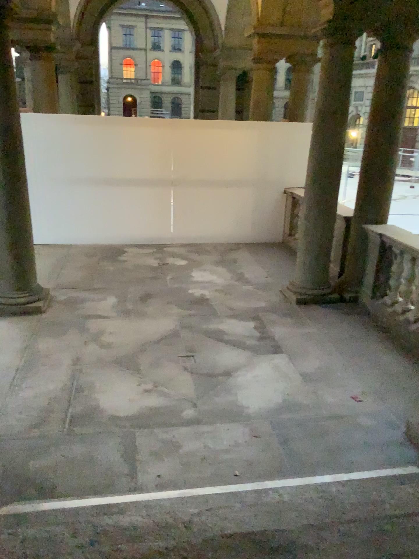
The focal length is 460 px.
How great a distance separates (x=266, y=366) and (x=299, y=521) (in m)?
2.13

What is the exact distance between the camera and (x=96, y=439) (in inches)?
127

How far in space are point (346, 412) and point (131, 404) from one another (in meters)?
1.70

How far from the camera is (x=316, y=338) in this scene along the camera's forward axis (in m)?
4.84

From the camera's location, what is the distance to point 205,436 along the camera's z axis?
3.31 m

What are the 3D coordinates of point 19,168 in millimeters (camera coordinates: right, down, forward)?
(-2003, -1114, 4906)

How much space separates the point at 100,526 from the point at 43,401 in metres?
1.59

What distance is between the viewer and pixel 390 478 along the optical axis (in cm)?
269

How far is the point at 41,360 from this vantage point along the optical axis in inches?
166

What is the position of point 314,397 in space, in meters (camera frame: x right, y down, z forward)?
(0.87, 1.02, 3.83)

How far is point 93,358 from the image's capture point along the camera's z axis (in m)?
4.30

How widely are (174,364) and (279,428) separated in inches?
48.3

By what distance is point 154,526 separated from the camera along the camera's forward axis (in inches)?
88.1

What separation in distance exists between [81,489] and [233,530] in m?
1.09

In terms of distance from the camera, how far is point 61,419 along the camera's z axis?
3.43 metres

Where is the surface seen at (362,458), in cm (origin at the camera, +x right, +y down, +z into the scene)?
(103, 124, 310)

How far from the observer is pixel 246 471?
2.94 meters
